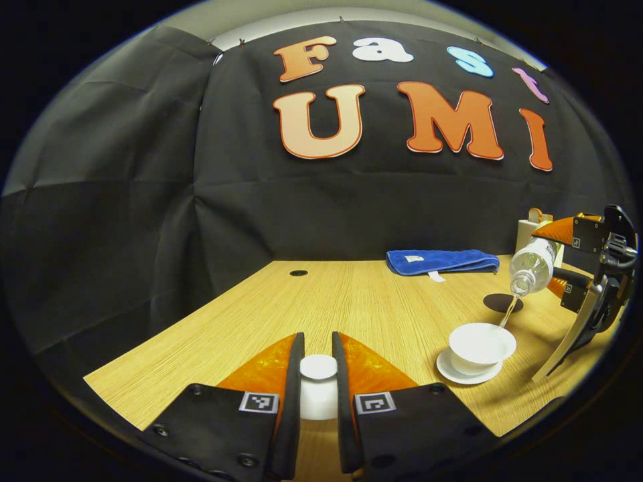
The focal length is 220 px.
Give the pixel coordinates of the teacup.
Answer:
(481, 343)

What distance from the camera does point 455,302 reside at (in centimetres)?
38.8

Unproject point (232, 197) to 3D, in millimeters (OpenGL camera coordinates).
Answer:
(-313, 178, -699)

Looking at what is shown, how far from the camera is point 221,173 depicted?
0.67 meters

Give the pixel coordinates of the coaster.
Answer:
(502, 302)

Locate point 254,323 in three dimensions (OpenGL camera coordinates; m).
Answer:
(-0.127, -0.177, -0.365)

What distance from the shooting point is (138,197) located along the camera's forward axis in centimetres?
40.7

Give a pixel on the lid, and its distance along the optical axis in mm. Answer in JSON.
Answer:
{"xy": [318, 381], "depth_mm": 91}

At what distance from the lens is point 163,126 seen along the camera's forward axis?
1.445 ft

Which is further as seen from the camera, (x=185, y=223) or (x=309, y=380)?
(x=185, y=223)

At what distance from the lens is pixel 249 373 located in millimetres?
89

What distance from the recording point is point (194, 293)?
0.64 m

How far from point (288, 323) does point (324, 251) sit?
1.381 feet

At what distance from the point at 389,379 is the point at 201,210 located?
0.78 m

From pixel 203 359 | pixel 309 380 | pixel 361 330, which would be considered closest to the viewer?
pixel 309 380

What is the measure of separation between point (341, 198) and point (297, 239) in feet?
0.76

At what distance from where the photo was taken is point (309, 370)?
9.7cm

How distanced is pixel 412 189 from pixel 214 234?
705 mm

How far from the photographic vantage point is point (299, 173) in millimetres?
682
